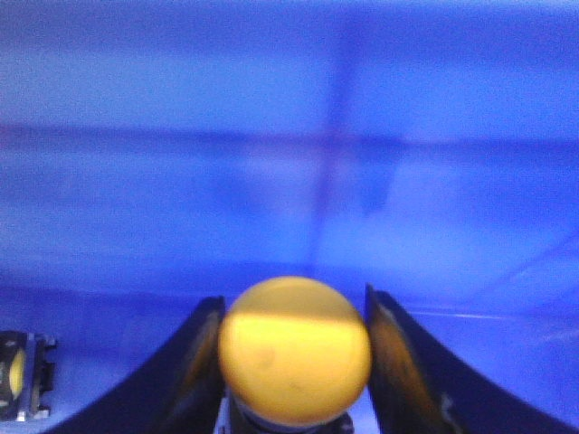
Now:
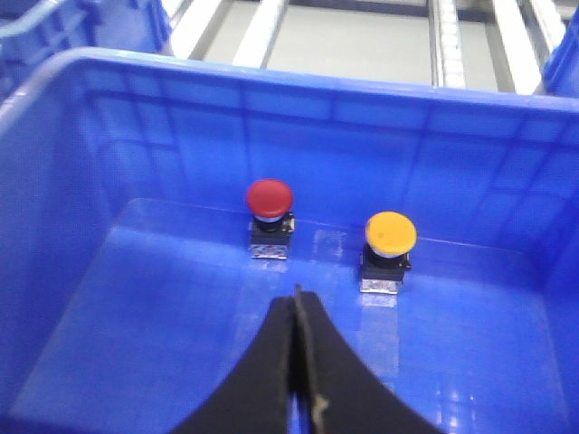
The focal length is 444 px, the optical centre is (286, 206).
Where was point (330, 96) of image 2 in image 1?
out of view
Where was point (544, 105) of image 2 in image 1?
out of view
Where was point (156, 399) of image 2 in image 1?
out of view
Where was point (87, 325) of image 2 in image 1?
out of view
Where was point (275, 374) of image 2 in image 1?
on the gripper
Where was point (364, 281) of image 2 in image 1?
out of view
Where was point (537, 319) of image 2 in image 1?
out of view
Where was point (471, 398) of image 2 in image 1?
out of view
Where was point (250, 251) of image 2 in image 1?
out of view
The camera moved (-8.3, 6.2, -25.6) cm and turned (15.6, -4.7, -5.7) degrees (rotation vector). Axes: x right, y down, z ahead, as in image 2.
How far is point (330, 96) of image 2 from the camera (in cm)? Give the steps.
In image 1: out of view, so can't triangulate
Depth by eye ≈ 32.7 cm
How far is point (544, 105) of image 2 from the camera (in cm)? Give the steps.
In image 1: out of view, so can't triangulate
Depth by eye ≈ 31.0 cm
